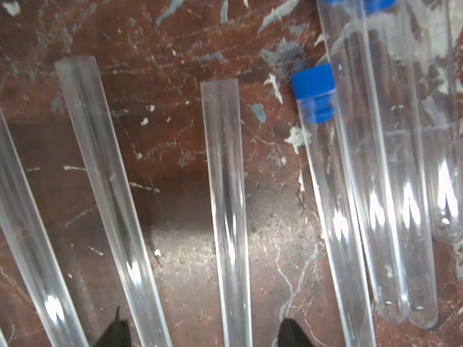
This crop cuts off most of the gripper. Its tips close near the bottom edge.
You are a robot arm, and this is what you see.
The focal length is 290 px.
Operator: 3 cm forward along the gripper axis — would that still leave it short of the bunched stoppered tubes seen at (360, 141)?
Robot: Yep
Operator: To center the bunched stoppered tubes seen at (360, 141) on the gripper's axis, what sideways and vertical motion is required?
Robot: Right 7 cm, then up 4 cm
